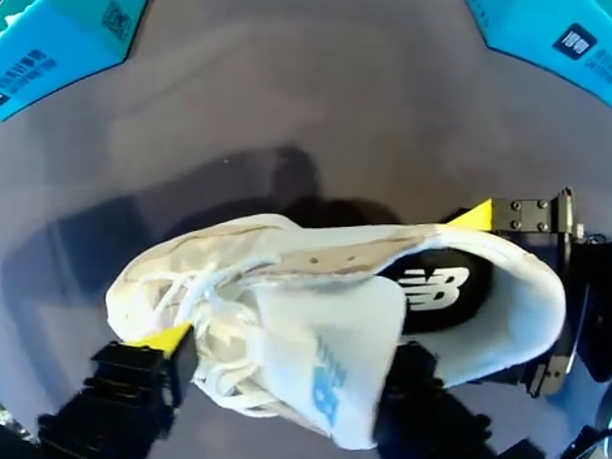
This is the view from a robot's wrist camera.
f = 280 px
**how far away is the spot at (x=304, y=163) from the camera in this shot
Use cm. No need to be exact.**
21cm

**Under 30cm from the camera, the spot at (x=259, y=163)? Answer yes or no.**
Yes

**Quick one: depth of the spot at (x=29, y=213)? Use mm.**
225mm

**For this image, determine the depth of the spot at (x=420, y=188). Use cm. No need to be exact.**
20cm

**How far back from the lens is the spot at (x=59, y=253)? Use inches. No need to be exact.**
9in

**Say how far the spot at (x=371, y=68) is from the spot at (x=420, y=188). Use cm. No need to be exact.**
11cm

